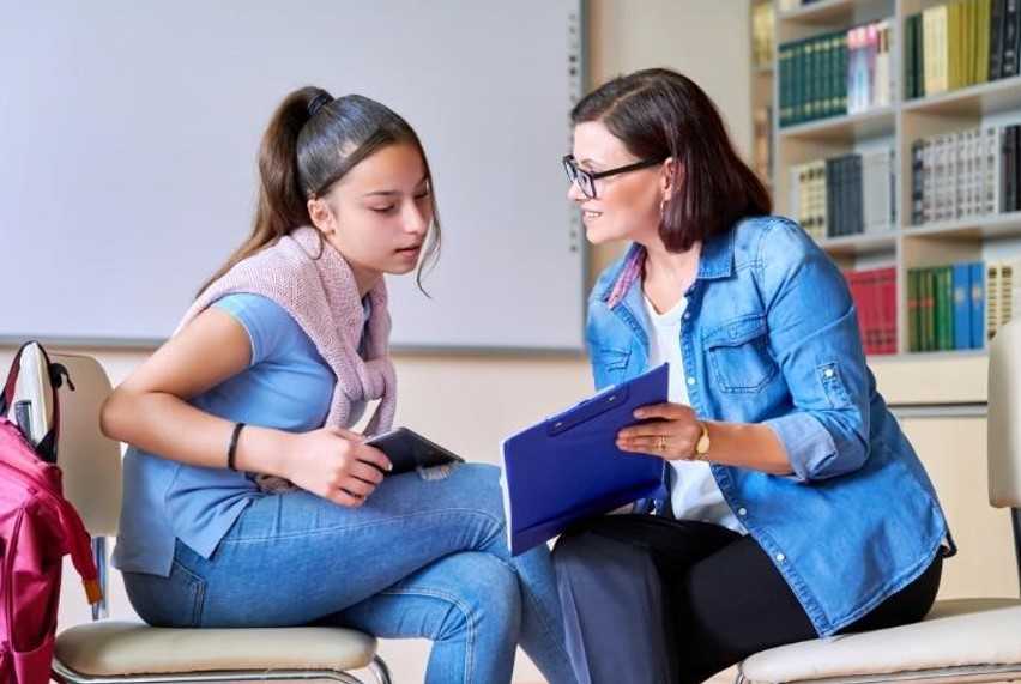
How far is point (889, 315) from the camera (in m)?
3.488
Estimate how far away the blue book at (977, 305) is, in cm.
328.5
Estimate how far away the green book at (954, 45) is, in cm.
328.3
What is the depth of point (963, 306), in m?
3.303
